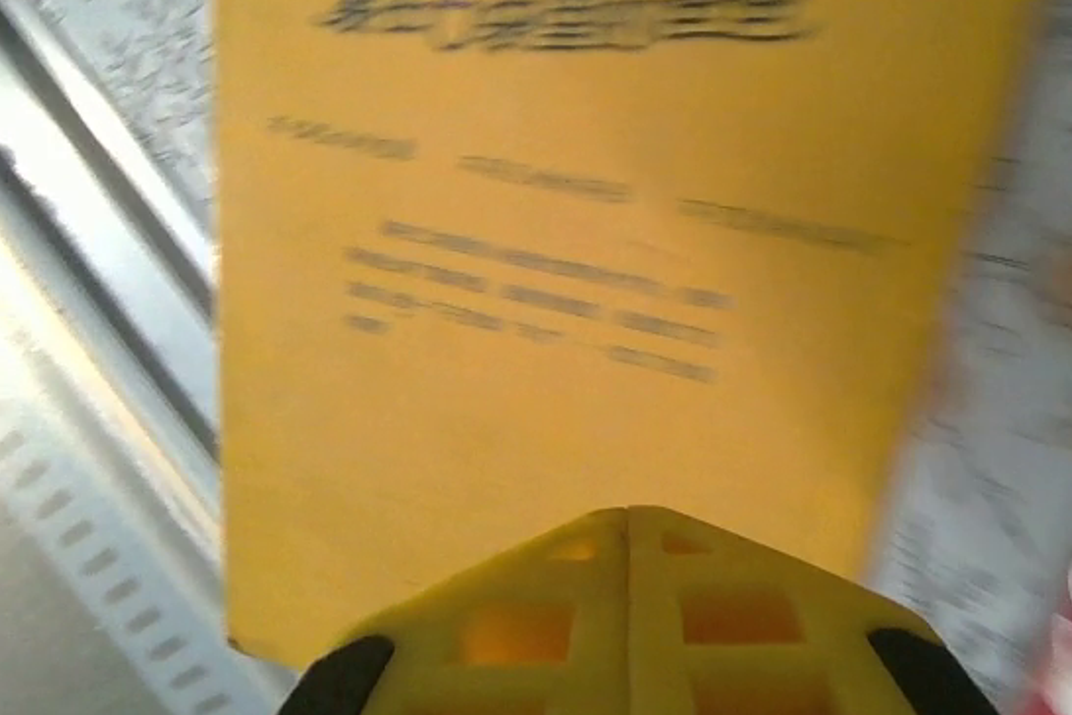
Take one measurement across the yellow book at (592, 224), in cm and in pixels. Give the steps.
Actual size ≈ 14.4 cm
Opposite edges: (214, 224), (963, 224)
Apparent size = 963 - 214 = 749 px
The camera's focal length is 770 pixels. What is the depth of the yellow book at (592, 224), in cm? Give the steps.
Depth = focal length × actual size / apparent size = 770 × 14.4 / 749 = 14.8 cm
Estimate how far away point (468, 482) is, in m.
0.167
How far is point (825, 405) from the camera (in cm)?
13.8
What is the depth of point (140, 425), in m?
0.208
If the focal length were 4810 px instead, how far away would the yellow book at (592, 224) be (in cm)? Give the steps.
Depth = focal length × actual size / apparent size = 4810 × 14.4 / 749 = 92.5 cm
